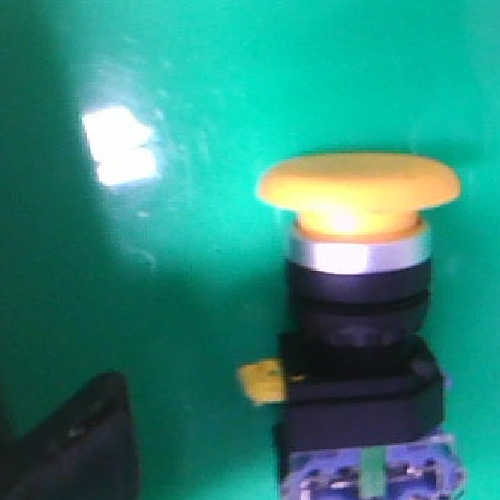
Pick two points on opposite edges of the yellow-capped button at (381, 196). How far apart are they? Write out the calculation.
True size ≈ 3.9 cm
Endpoints: (259, 196), (455, 196)
Size in pixels = 455 − 259 = 196 px
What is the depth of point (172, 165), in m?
0.16
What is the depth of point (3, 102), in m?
0.15
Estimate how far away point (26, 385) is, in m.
0.16
